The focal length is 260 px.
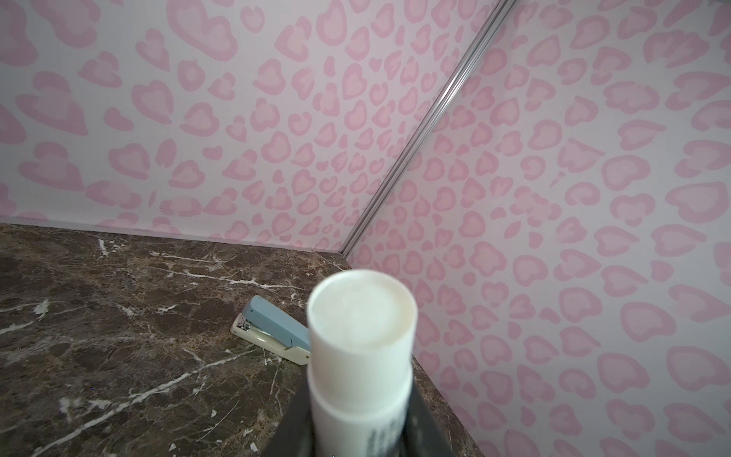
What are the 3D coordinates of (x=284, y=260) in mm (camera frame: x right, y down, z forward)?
(-193, 83, 695)

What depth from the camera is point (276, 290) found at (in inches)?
23.36

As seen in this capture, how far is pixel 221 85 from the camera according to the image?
0.468 meters

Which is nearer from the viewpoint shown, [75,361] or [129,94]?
[75,361]

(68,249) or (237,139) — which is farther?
(237,139)

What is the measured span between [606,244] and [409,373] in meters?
0.699

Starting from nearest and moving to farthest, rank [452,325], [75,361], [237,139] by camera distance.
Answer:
[75,361] → [237,139] → [452,325]

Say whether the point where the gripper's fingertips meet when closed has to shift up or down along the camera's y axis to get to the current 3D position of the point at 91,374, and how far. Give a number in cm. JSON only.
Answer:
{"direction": "down", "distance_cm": 11.3}

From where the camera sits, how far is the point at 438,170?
31.26 inches

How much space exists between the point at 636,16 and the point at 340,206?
2.633 ft

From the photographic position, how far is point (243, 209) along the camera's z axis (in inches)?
25.06

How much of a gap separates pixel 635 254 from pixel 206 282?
85.4 centimetres

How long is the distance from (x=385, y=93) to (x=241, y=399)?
0.691 metres

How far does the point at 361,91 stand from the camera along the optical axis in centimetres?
63.6

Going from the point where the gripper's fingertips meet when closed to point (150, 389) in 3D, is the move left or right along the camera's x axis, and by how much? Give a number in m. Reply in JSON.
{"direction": "left", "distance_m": 0.261}

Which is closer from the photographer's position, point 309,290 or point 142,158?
point 142,158

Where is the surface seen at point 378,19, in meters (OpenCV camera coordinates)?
(0.051, -0.429, 0.564)

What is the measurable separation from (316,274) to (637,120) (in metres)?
0.802

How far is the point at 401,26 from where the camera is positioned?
1.979 ft

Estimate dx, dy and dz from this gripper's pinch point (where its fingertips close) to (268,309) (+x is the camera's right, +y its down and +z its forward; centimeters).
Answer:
(-15.3, 8.2, 35.6)

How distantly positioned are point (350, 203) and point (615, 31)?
74.3cm

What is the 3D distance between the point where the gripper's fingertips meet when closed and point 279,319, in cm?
39.6

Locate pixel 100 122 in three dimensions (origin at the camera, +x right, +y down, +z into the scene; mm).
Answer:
(-404, -156, 404)

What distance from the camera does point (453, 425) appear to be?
1.905 ft

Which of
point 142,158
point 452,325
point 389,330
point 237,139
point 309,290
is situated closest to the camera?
point 389,330

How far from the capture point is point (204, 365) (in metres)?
0.383

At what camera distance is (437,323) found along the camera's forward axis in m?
0.739
